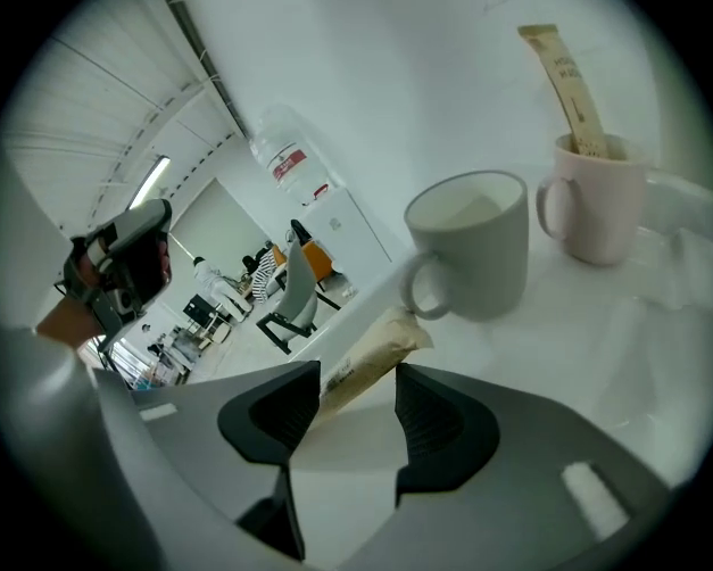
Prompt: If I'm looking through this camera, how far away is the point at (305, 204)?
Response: 909 millimeters

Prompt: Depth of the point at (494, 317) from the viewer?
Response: 109 millimeters

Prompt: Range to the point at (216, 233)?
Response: 3024 millimeters

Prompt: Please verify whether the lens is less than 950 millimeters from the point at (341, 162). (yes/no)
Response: yes

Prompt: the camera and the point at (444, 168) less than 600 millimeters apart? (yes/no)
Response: yes

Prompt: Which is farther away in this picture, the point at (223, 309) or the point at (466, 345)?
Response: the point at (223, 309)

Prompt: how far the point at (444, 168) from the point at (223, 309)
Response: 4325 millimeters

